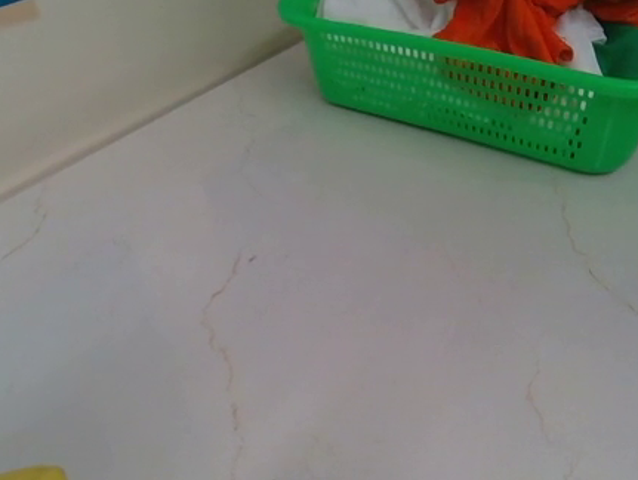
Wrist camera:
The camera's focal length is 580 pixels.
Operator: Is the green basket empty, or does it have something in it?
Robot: The green basket has pieces of cloth in it.
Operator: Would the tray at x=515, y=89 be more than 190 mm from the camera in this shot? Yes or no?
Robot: yes
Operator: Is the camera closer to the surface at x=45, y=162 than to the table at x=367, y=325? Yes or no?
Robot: no
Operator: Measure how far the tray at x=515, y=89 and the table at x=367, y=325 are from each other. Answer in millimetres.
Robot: about 230 mm
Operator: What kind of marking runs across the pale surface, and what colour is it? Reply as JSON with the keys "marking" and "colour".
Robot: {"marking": "thin, wavy vein-like lines", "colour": "light brown"}
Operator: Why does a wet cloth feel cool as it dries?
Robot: Evaporating water takes heat away from the cloth, which cools it.
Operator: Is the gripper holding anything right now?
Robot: Nothing that can be seen
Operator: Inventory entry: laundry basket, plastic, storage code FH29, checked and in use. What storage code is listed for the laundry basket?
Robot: The storage code listed for the laundry basket is FH29.
